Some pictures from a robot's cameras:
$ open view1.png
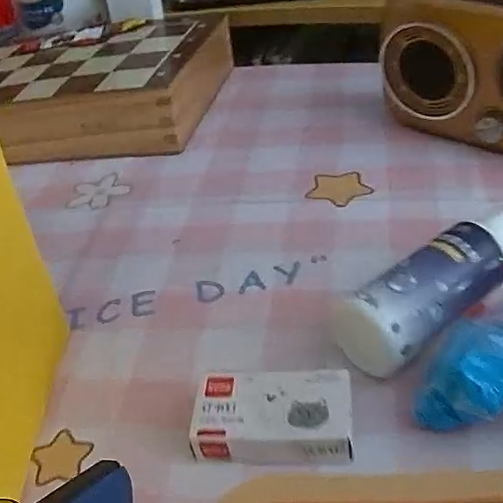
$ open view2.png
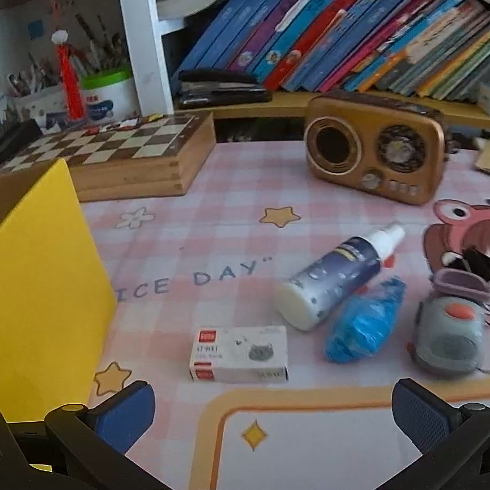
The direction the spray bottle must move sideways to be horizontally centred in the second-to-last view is left.
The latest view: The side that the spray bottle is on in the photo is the right.
